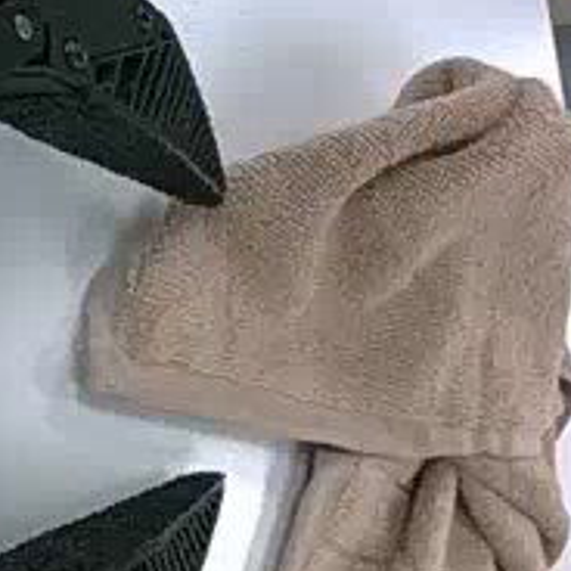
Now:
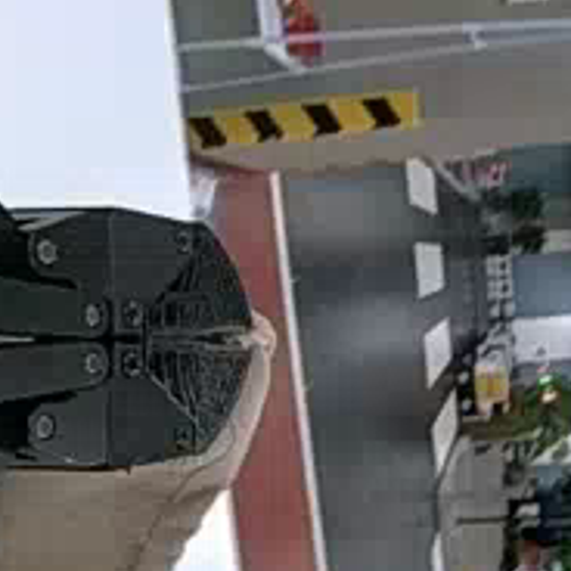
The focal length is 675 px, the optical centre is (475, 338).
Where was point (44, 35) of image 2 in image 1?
out of view
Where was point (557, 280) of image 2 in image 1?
out of view
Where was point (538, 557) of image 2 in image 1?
out of view
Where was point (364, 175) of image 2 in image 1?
out of view
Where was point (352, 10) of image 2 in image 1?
out of view
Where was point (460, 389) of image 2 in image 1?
out of view
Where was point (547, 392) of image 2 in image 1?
out of view
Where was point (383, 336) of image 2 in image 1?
out of view
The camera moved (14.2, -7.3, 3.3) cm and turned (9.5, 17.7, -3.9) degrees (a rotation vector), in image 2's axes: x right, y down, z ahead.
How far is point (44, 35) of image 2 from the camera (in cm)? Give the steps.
Match in image 1: out of view, so can't triangulate
Estimated depth ≈ 43.6 cm
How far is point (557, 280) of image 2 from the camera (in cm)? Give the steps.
Match in image 1: out of view, so can't triangulate
Estimated depth ≈ 1230.8 cm
